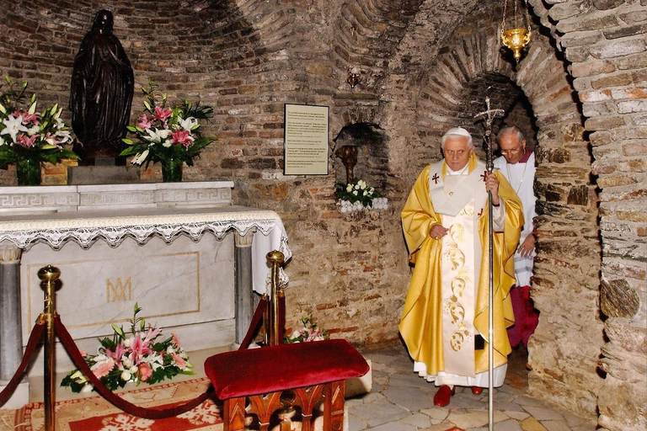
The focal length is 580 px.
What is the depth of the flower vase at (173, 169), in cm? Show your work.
Endpoints: (172, 159), (172, 182)
Physical span: about 23.7 cm
Span in pixels = 182 - 159 = 23 px
Distance = focal length * physical span / span in pixels = 580 * 23.7 / 23 = 597.7 cm
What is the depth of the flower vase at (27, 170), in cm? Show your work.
Endpoints: (28, 158), (28, 186)
Physical span: about 25.9 cm
Span in pixels = 186 - 158 = 28 px
Distance = focal length * physical span / span in pixels = 580 * 25.9 / 28 = 536.5 cm
